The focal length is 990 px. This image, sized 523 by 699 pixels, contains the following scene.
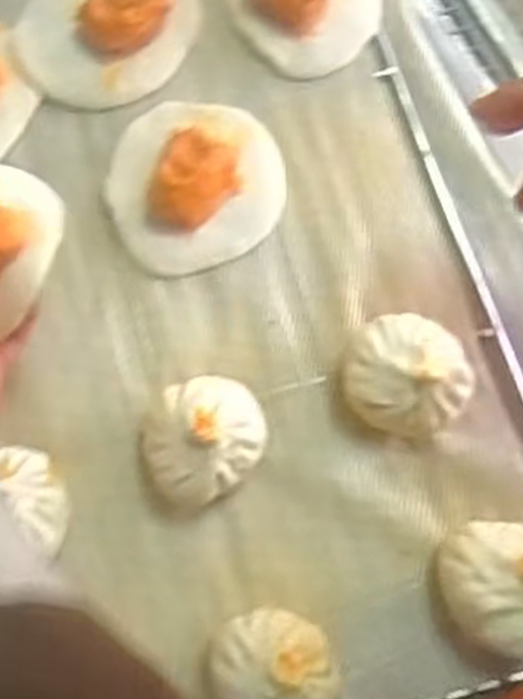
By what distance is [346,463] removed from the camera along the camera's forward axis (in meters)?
0.490

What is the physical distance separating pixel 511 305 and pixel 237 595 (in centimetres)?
19.7

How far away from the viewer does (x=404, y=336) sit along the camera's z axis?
18.56 inches

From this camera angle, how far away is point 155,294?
19.50 inches

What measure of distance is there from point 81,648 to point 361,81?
342 millimetres

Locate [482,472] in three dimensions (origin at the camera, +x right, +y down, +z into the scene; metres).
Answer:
(0.101, 0.055, 0.493)

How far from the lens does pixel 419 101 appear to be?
54.1cm

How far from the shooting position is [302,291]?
514 mm

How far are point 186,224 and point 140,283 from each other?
0.037m

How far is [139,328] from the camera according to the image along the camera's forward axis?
491 millimetres

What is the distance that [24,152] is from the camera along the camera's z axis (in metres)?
0.501

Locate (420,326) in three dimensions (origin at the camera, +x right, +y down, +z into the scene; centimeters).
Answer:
(7.3, -1.2, 47.8)

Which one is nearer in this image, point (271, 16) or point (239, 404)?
point (239, 404)

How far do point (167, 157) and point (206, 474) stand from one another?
0.153m

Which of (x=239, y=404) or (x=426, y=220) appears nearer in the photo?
(x=239, y=404)

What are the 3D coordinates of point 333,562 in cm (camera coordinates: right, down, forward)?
(3.1, 9.6, 48.5)

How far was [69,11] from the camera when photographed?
517mm

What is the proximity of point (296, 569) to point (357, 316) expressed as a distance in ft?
0.413

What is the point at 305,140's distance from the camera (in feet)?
1.695

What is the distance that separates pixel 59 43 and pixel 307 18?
134mm
